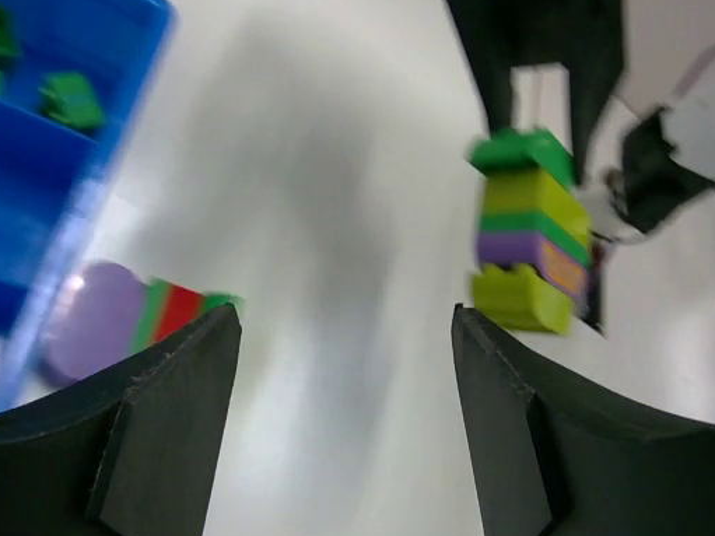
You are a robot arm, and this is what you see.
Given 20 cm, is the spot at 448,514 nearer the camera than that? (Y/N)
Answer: N
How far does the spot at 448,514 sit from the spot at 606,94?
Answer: 30.2 cm
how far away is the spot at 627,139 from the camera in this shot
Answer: 49.8 cm
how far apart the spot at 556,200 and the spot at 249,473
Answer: 23.2 cm
